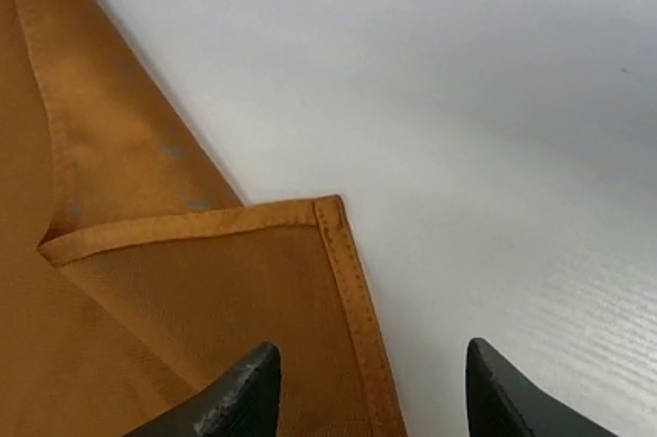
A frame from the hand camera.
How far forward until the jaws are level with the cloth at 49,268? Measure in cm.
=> Around 6.4 cm to go.
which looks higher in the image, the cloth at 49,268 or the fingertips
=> The cloth at 49,268 is higher in the image.
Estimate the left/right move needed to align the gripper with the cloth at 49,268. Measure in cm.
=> My estimate is 10.9 cm to the left.
